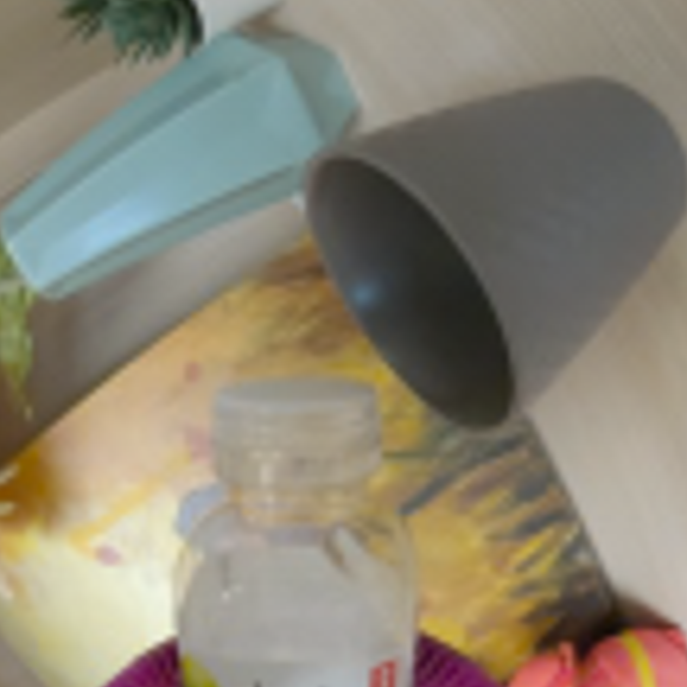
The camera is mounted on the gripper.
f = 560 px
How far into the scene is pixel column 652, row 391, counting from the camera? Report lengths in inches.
8.9 in

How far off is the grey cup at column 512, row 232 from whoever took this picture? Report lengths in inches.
4.3 in

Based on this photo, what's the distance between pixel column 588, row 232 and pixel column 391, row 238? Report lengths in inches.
2.8 in

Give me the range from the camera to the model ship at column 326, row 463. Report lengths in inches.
There isn't a model ship in this view.

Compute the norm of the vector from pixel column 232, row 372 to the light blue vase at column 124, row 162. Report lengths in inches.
5.3 in

